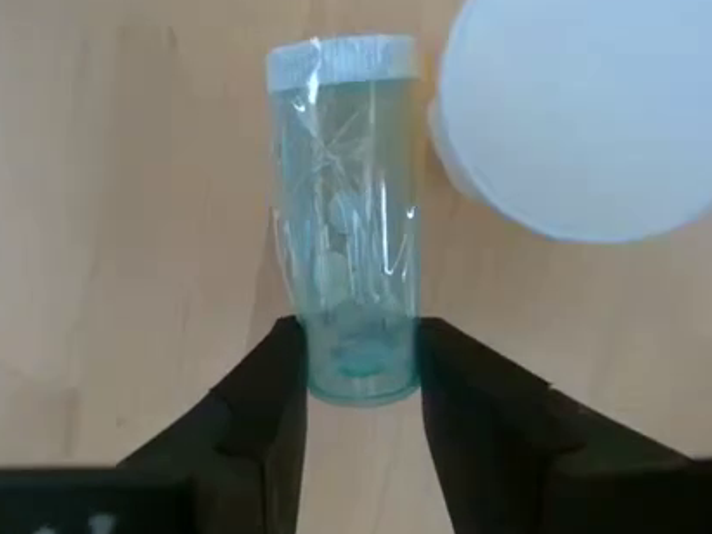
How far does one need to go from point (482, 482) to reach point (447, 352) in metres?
0.020

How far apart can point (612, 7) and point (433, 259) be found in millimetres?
82

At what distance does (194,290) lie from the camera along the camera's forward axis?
0.155 meters

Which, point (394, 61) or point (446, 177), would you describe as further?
point (446, 177)

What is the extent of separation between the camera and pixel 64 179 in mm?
150

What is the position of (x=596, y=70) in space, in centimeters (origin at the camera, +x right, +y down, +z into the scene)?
(3.3, -2.7, 7.9)

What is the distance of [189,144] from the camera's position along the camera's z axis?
0.148 metres

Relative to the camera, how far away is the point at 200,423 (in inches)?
2.55

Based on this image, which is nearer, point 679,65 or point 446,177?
point 679,65

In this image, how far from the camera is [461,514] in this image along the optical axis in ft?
0.278

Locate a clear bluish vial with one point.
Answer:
(345, 292)

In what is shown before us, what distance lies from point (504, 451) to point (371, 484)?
0.103 m

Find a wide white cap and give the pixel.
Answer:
[605,89]

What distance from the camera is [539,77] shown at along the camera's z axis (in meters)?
0.079

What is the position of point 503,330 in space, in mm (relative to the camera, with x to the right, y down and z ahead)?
(39, 17, 154)

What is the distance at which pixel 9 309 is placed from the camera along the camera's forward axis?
0.158 metres

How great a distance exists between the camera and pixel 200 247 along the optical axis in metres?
0.153
